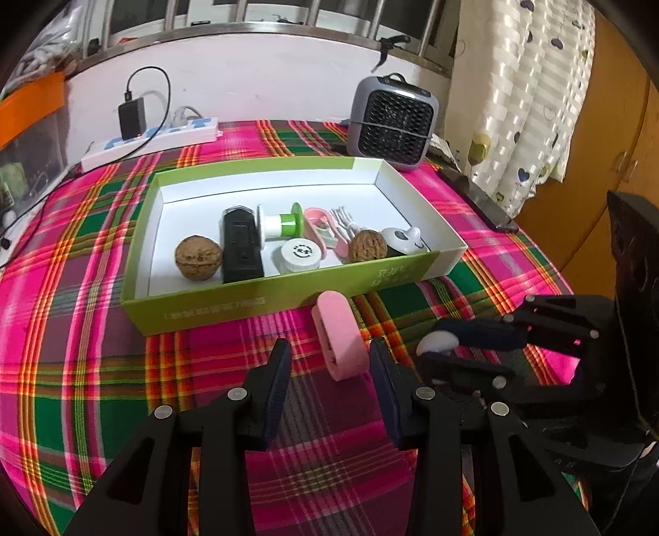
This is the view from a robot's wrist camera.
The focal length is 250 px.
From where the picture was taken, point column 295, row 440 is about 108 millimeters away.
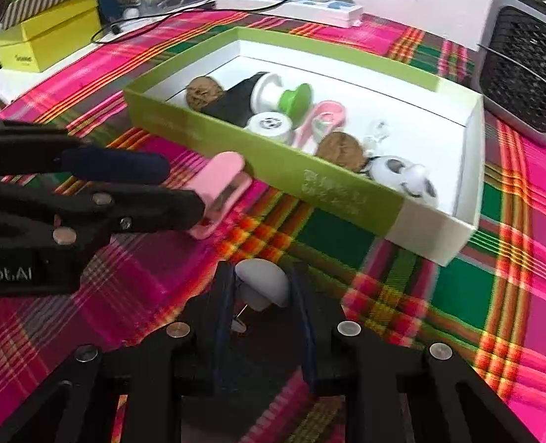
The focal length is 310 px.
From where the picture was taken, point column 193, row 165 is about 188 millimeters away.
